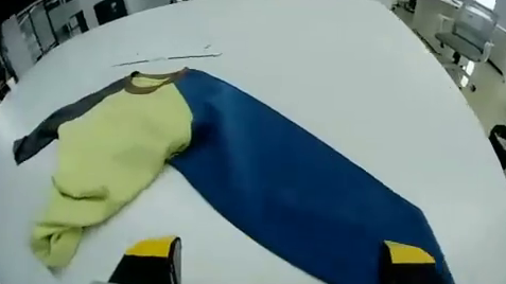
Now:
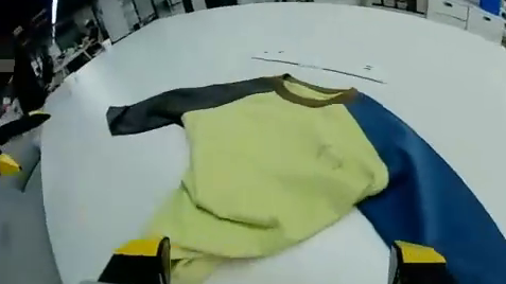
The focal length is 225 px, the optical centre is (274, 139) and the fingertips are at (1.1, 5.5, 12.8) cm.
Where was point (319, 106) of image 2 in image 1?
[153, 90]
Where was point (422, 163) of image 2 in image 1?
[230, 111]
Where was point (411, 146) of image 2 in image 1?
[220, 99]
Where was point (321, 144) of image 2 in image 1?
[147, 121]
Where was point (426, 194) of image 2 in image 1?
[233, 137]
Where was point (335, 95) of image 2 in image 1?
[168, 78]
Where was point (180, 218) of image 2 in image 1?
[48, 205]
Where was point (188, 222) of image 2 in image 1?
[57, 206]
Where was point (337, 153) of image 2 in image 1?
[158, 124]
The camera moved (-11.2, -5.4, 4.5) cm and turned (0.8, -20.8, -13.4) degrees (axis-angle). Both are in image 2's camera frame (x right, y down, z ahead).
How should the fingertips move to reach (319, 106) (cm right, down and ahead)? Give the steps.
Same point in image 1: (153, 90)
Lens distortion: too large to triangulate
Estimated depth ≈ 31.7 cm
Right of the camera ≈ 6.5 cm
Down from the camera ≈ -4.7 cm
From the fingertips = (right, down, depth) - fingertips = (6.5, -4.7, 31.7) - (1.1, 5.5, 12.8) = (5.4, -10.2, 18.9) cm
Would closing now pinch that exact spot? no
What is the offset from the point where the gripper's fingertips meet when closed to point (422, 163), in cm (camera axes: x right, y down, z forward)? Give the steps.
Same point in image 1: (230, 111)
Lens distortion: too large to triangulate
Estimated depth ≈ 21.6 cm
Right of the camera ≈ 17.0 cm
Down from the camera ≈ 2.8 cm
From the fingertips = (right, down, depth) - fingertips = (17.0, 2.8, 21.6) - (1.1, 5.5, 12.8) = (15.9, -2.7, 8.8) cm
Would closing now pinch that exact spot? no
